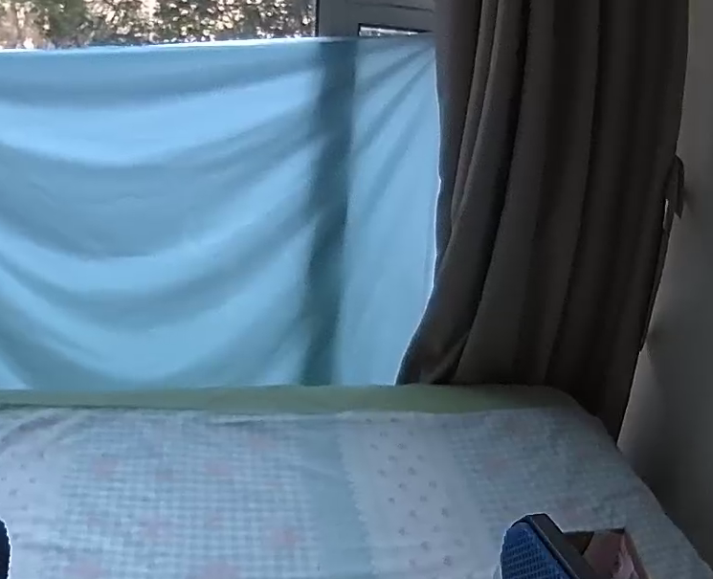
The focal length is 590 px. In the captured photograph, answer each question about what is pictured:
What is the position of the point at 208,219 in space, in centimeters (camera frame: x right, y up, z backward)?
(-28.7, 14.0, -112.9)

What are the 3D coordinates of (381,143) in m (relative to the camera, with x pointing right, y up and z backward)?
(0.054, 0.290, -1.148)

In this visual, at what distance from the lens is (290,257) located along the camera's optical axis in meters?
1.194

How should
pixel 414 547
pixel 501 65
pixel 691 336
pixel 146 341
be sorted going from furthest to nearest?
pixel 146 341, pixel 691 336, pixel 501 65, pixel 414 547

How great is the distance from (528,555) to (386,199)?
1114 millimetres

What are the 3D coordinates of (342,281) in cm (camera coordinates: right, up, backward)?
(-3.0, 1.7, -124.0)

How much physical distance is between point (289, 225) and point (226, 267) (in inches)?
6.04

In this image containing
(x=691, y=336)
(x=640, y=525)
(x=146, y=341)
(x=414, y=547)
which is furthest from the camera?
(x=146, y=341)

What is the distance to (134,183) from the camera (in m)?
1.072

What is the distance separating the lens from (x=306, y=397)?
1.025 m

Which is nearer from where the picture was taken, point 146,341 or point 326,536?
point 326,536

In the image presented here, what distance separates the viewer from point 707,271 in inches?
37.88

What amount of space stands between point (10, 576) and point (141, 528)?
0.191m

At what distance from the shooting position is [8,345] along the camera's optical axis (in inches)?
44.34

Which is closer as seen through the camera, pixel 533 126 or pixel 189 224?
pixel 533 126

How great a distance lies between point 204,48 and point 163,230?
367 millimetres

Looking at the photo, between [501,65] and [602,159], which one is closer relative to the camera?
[501,65]

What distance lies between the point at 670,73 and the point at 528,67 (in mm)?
321

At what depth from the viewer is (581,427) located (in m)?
1.022

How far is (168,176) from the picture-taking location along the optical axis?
1084 millimetres

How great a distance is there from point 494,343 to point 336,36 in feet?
2.144

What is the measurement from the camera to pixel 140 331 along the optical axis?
3.872 ft

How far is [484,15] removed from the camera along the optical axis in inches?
34.95
